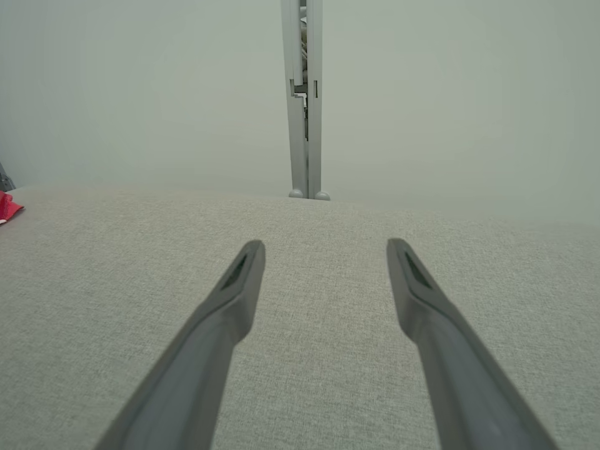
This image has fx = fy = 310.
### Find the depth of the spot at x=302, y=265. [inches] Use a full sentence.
The camera is separated from the spot at x=302, y=265 by 12.4 inches.

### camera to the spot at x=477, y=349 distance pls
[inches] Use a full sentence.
The camera sees the spot at x=477, y=349 at a depth of 2.6 inches.

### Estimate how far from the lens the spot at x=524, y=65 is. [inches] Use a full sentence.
The depth of the spot at x=524, y=65 is 21.8 inches.

